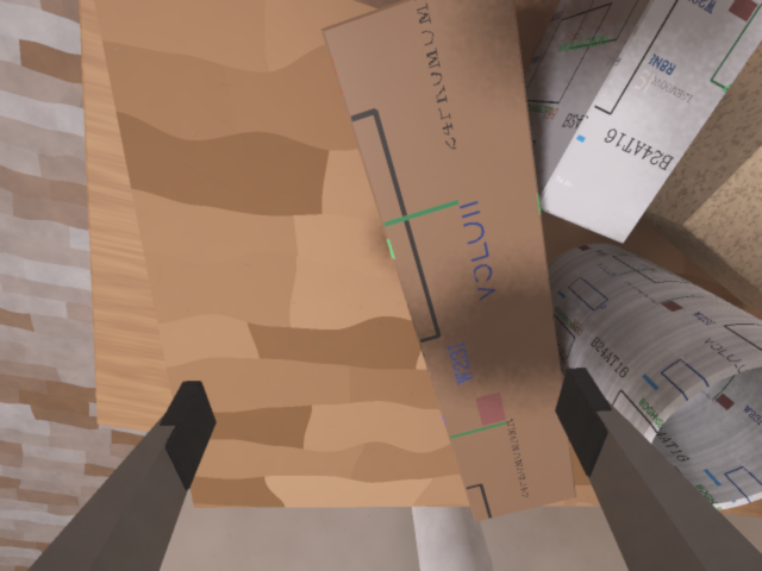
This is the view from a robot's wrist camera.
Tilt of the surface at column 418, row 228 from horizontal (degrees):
0
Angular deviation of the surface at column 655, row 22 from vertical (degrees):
90
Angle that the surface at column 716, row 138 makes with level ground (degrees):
90
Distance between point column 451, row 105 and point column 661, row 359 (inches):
4.8
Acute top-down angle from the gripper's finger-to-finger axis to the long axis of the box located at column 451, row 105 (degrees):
75
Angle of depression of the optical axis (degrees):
64
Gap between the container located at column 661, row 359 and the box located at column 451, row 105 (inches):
0.5
